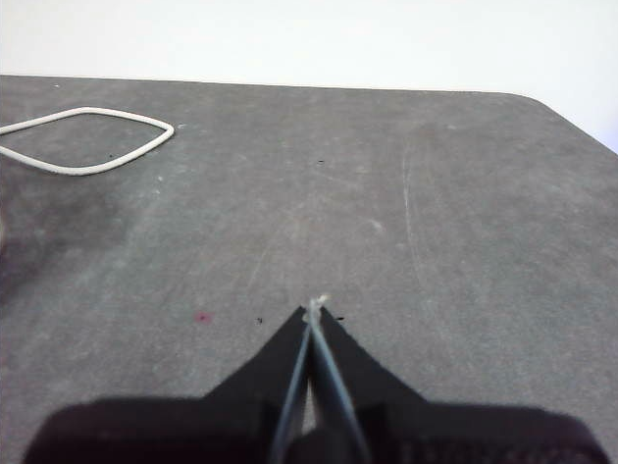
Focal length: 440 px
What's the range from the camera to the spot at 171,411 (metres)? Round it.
0.06 metres
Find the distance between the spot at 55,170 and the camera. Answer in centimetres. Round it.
44 centimetres
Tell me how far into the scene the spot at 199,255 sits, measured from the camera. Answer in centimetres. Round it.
35 centimetres
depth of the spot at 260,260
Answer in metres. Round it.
0.34 metres
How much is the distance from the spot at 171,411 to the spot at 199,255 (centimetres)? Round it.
30 centimetres
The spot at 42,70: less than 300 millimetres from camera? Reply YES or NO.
NO
